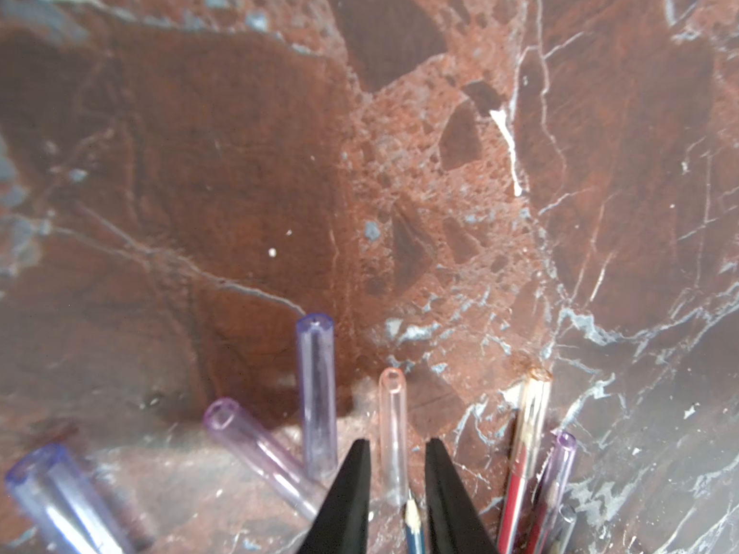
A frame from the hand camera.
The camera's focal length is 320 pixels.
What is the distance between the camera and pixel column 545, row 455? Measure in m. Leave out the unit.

0.151

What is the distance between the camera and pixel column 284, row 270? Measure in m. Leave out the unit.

0.088

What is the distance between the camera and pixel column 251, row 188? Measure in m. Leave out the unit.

0.080

